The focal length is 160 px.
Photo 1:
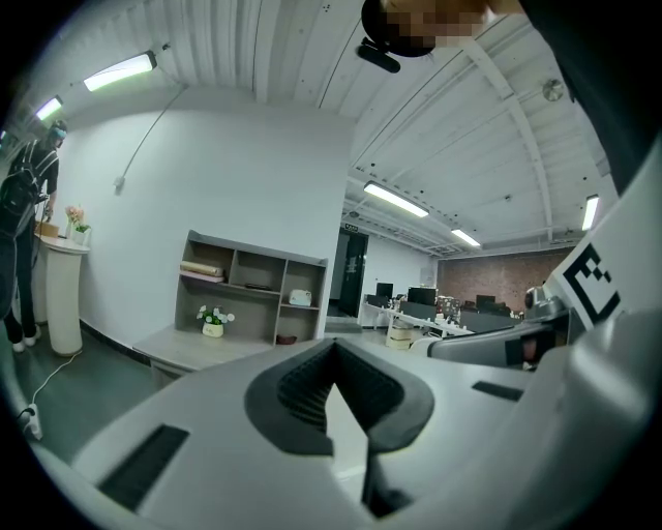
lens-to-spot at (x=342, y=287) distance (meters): 4.41
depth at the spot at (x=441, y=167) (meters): 1.72
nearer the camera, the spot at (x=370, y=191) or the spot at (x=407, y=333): spot at (x=370, y=191)
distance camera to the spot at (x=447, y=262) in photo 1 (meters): 4.79
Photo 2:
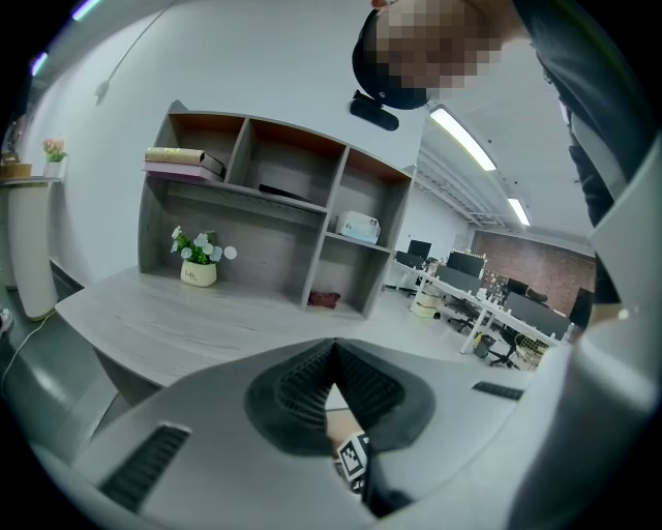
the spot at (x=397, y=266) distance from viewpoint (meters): 3.70
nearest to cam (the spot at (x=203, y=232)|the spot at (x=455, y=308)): spot at (x=203, y=232)
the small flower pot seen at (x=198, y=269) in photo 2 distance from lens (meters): 0.41
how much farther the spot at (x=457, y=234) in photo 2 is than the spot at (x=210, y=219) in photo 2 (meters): 3.42
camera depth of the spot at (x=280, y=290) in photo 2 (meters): 0.58
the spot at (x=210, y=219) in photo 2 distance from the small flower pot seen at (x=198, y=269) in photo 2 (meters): 0.18
